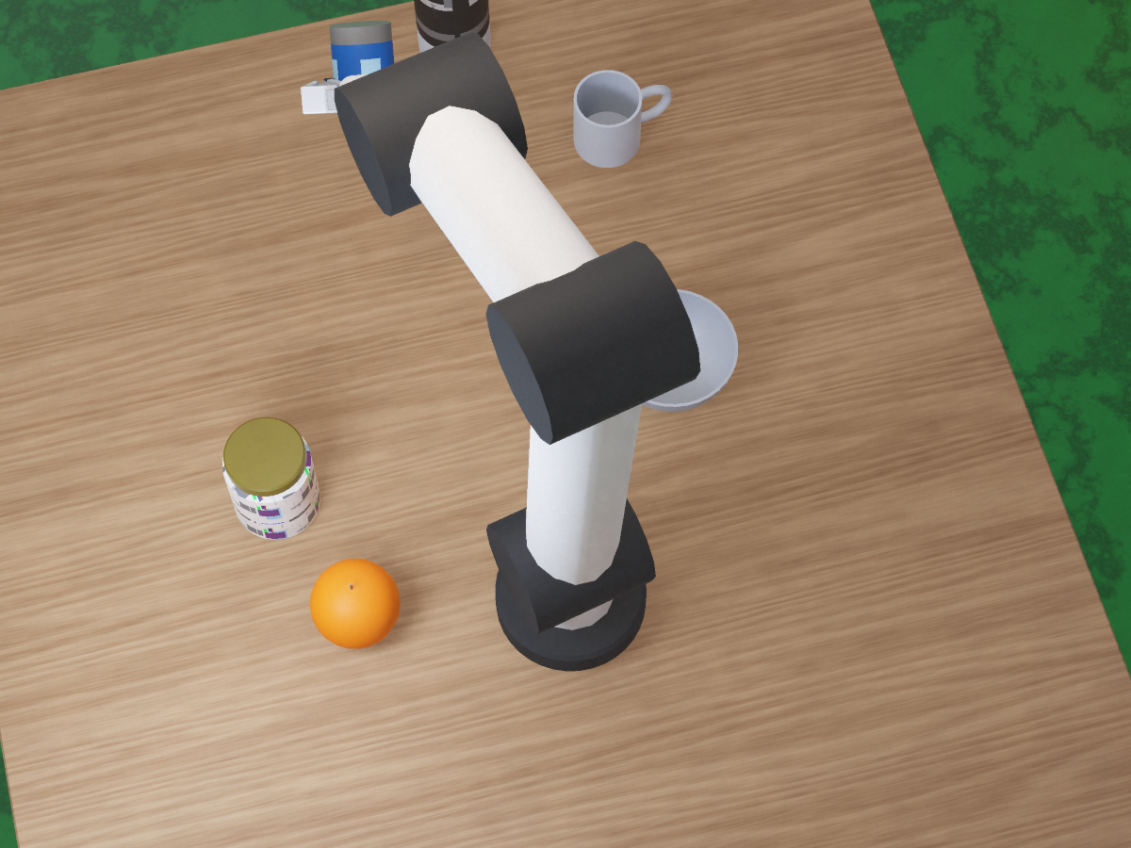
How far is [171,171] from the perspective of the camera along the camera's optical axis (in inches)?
94.92

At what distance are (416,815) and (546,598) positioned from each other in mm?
244

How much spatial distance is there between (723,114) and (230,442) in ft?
2.115

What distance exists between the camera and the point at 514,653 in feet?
7.165

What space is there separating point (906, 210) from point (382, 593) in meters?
0.680

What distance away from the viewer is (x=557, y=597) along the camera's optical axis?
6.717 ft

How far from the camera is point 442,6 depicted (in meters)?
2.356

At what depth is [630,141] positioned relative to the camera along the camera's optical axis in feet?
7.814

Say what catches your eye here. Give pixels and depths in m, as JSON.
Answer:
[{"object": "mug", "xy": [612, 117], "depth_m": 2.432}]

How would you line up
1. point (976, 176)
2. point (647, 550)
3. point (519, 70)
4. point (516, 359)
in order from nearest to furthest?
point (516, 359), point (647, 550), point (519, 70), point (976, 176)

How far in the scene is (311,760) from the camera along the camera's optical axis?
2140 millimetres

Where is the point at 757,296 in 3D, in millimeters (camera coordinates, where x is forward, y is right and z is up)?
(2345, 191, 127)

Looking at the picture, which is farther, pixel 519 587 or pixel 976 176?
pixel 976 176

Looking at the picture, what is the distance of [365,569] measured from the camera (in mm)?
2144

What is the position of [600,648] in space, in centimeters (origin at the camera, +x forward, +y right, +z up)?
(214.8, 3.2, -20.5)

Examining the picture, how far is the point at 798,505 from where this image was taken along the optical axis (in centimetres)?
224.7

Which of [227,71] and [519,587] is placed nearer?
[519,587]

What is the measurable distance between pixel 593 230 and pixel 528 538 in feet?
1.536
